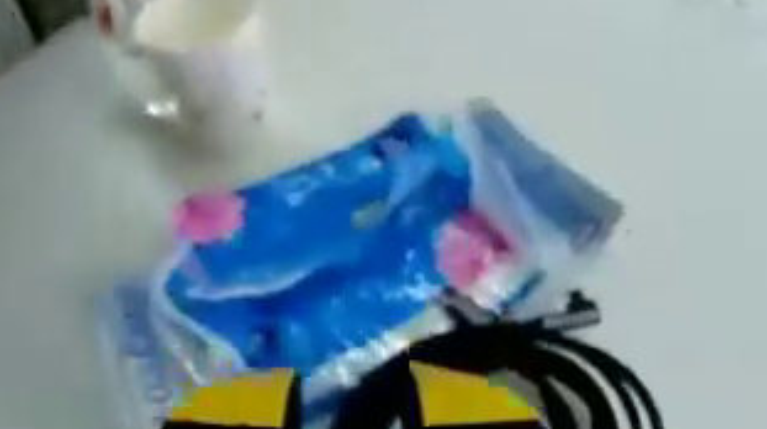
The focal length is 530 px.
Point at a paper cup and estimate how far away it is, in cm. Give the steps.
Pixel: (220, 13)
Edges: (152, 67), (262, 53)
Size in the image = sqrt((262 - 152)^2 + (67 - 53)^2) = 111 px
True size ≈ 5.4 cm
Depth = focal length * true size / size in the image = 530 * 5.4 / 111 = 25.8 cm
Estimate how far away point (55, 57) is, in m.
0.42
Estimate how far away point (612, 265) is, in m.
0.20
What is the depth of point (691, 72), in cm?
27.2
